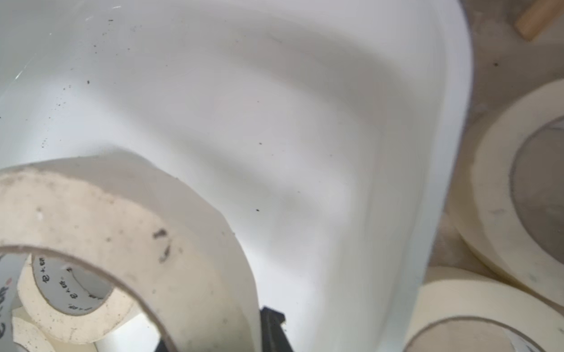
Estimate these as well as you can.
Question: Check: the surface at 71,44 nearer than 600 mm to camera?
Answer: yes

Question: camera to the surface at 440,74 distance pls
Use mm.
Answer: 152 mm

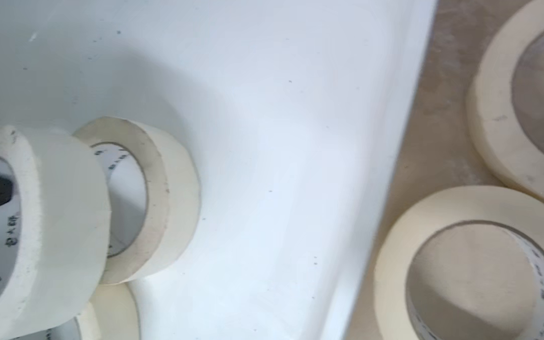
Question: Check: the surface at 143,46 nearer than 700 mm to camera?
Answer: yes

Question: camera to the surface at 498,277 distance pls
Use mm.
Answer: 200 mm

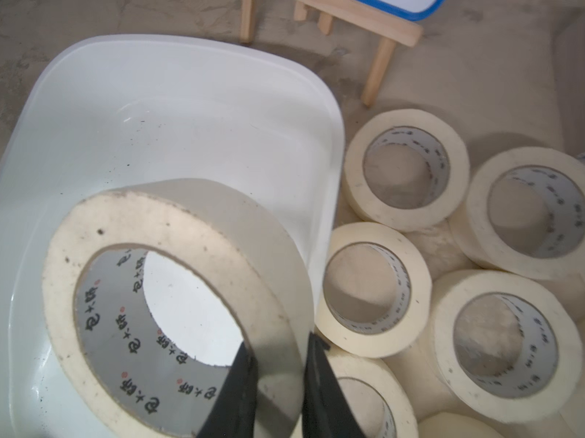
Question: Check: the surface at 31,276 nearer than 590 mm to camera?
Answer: yes

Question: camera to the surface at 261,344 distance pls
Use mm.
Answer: 74 mm

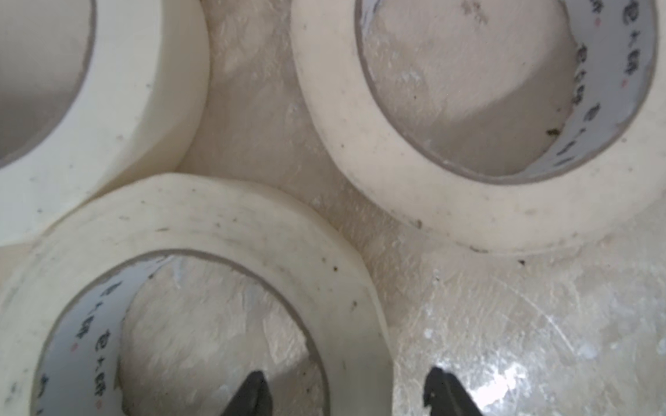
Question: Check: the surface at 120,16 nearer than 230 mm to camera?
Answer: yes

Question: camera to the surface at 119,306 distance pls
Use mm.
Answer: 141 mm

